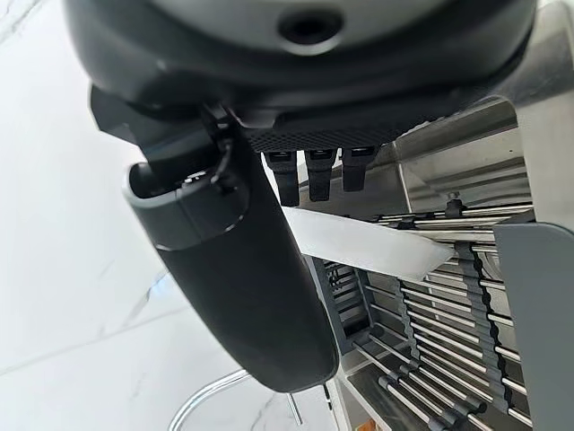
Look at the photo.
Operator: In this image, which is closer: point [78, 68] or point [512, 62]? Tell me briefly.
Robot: The closer one is point [512, 62].
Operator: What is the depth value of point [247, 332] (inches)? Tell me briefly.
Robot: It's about 2.9 in away.
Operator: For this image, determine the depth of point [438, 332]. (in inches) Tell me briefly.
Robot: The depth is 11.3 in.
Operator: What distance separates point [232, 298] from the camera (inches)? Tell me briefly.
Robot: Depth: 2.7 in.
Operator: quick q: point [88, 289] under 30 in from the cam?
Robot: yes
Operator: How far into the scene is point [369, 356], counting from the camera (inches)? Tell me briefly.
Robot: 15.1 in, roughly.
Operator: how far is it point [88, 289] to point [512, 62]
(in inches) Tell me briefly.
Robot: Around 22.0 in.
